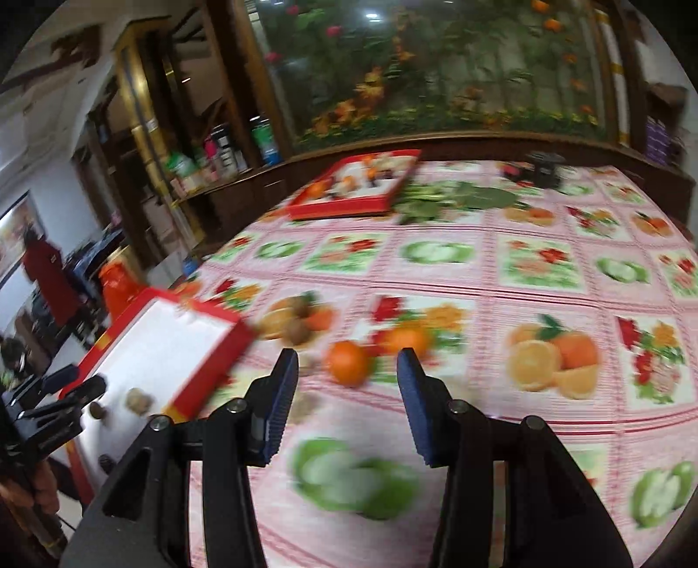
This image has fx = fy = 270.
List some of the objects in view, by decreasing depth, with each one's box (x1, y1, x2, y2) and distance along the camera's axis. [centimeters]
- red and white tray: [286, 149, 421, 221]; 39.4 cm
- orange fruit: [503, 208, 529, 222]; 31.9 cm
- orange fruit: [528, 208, 555, 226]; 30.2 cm
- orange fruit: [304, 305, 334, 332]; 26.3 cm
- red and white tray: [61, 288, 253, 503]; 25.9 cm
- orange fruit: [385, 324, 432, 360]; 18.9 cm
- orange fruit: [506, 323, 541, 347]; 18.2 cm
- green leaf: [538, 314, 564, 330]; 18.0 cm
- orange fruit: [326, 340, 371, 387]; 17.9 cm
- green leaf: [536, 327, 564, 341]; 17.2 cm
- orange fruit: [506, 340, 561, 391]; 15.8 cm

